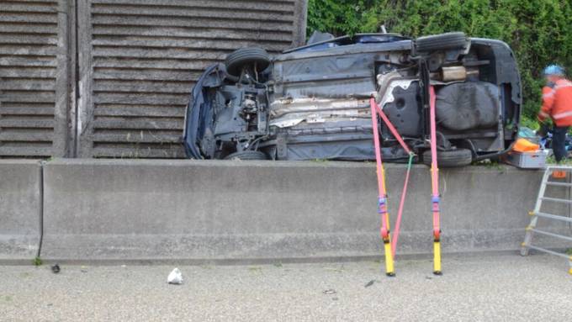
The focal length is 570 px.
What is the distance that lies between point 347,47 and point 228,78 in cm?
154

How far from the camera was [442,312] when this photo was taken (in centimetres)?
449

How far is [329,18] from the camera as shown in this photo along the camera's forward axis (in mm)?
8602

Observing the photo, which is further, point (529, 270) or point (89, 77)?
point (89, 77)

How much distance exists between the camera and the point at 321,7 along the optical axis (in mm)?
8539

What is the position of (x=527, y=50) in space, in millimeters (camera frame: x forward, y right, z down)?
(9141, 3893, -1774)

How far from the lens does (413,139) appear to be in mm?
6418

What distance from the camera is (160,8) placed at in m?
7.45

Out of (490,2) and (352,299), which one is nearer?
(352,299)

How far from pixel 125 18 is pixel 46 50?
3.52ft

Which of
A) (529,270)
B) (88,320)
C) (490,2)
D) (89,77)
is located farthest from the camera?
(490,2)

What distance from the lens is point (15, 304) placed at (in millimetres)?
4441

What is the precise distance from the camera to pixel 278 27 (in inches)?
302

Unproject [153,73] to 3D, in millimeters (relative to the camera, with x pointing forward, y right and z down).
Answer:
(7484, -1746, -1153)

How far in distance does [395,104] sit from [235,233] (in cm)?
230

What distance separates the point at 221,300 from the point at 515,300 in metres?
2.47

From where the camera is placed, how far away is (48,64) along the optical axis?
7262mm

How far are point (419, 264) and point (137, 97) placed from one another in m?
4.17

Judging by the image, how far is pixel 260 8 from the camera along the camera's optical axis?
7.61 meters

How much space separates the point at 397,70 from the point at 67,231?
3920mm

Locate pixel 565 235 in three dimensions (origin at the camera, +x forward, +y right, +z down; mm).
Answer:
(6582, 3242, 868)

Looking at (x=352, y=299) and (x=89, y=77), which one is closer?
(x=352, y=299)

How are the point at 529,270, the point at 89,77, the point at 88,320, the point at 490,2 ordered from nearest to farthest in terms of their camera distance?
1. the point at 88,320
2. the point at 529,270
3. the point at 89,77
4. the point at 490,2
